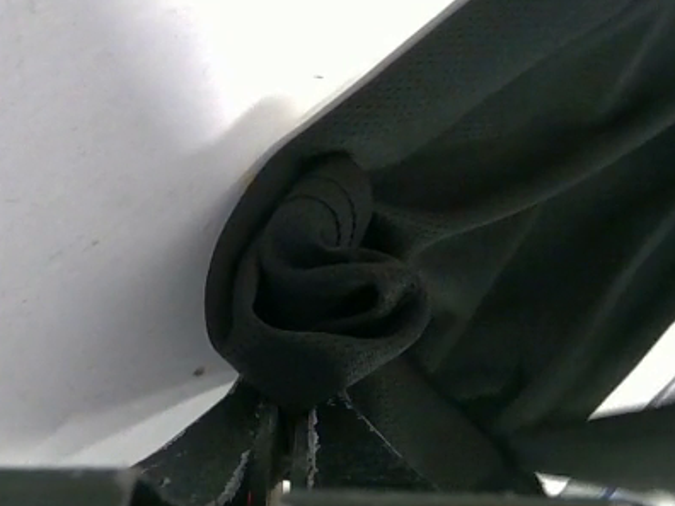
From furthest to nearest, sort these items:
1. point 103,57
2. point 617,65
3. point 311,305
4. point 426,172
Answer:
point 617,65 > point 426,172 > point 311,305 > point 103,57

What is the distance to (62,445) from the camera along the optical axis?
12.6 cm

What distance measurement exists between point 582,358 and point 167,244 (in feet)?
0.571

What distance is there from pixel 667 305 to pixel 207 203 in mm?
216

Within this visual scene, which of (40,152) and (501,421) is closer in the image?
(40,152)

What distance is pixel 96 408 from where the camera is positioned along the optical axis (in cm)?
12.7

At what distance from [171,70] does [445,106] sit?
61mm

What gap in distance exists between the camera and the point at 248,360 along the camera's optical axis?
0.119m

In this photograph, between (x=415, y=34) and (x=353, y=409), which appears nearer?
(x=353, y=409)

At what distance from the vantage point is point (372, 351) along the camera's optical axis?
0.406 feet

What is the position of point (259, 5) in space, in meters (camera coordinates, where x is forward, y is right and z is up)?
(0.106, -0.012, 0.039)

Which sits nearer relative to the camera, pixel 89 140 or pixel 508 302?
pixel 89 140

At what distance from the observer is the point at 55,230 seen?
10.3 cm

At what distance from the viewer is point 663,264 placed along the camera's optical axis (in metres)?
0.254

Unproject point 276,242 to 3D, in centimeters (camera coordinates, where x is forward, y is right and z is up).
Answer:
(12.4, -1.1, 0.2)

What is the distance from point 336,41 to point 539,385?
0.151 metres

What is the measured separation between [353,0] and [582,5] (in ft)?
0.201

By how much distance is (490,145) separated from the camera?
157 mm

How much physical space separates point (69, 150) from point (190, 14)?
0.027 m

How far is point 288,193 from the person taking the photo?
12.5cm

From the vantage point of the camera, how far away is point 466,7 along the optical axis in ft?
0.436

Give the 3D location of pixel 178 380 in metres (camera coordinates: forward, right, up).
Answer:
(0.137, -0.033, -0.027)

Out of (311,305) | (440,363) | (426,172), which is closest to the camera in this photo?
(311,305)
